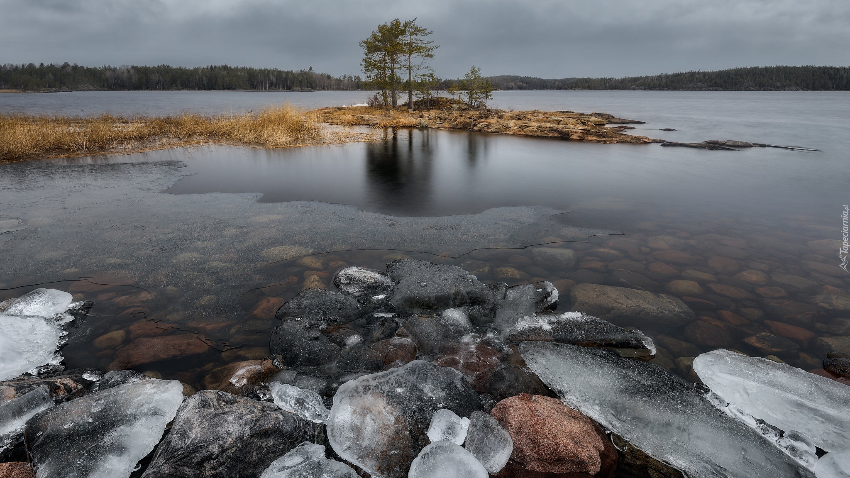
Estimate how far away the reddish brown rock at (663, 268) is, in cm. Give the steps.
Edges: (648, 264), (678, 273)
Actual size ≈ 36.6 cm
Apparent size = √((678 - 648)² + (273 - 264)²) = 31 px
Focal length ≈ 390 px
Depth = focal length × actual size / apparent size = 390 × 36.6 / 31 = 460.5 cm
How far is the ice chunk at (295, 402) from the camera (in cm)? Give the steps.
Edges: (271, 392), (329, 411)
Actual size ≈ 37.9 cm
Apparent size = √((329 - 271)² + (411 - 392)²) = 61 px
Depth = focal length × actual size / apparent size = 390 × 37.9 / 61 = 242.3 cm
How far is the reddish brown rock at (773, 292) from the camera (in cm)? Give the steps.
Edges: (755, 292), (786, 292)
Actual size ≈ 32.0 cm
Apparent size = 786 - 755 = 31 px
Depth = focal length × actual size / apparent size = 390 × 32.0 / 31 = 402.6 cm
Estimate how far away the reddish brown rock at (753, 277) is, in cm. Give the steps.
Edges: (736, 274), (768, 281)
Actual size ≈ 36.8 cm
Apparent size = √((768 - 736)² + (281 - 274)²) = 33 px
Depth = focal length × actual size / apparent size = 390 × 36.8 / 33 = 434.9 cm
